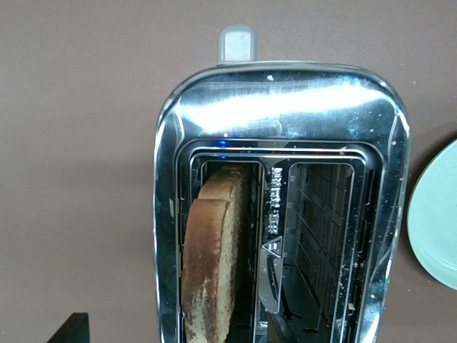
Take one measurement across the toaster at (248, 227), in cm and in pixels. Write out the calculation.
True size ≈ 15.0 cm
Edges: (153, 227), (399, 227)
Size in pixels = 399 - 153 = 246 px
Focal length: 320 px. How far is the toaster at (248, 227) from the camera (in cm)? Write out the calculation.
Depth = focal length · true size / size in pixels = 320 · 15.0 / 246 = 19.5 cm
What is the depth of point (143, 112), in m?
0.364
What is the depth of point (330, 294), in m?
0.217
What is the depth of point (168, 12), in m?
0.335
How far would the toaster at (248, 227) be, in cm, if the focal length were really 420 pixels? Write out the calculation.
Depth = focal length · true size / size in pixels = 420 · 15.0 / 246 = 25.6 cm
